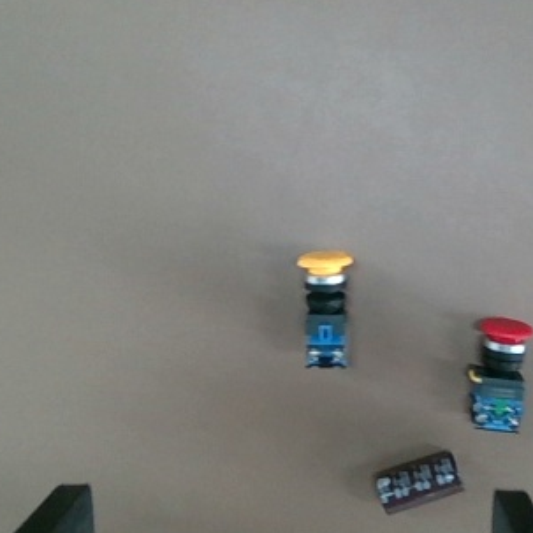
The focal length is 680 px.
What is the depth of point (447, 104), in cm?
49.2
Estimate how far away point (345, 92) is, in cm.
49.4
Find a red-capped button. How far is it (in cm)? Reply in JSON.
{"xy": [505, 331], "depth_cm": 48.2}
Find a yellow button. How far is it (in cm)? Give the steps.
Pixel: (322, 264)
Edge pixels: (298, 262), (352, 262)
Size in pixels = 352 - 298 = 54 px
Actual size ≈ 3.8 cm
Depth = focal length · actual size / size in pixels = 680 · 3.8 / 54 = 47.9 cm
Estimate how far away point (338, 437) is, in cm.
52.2
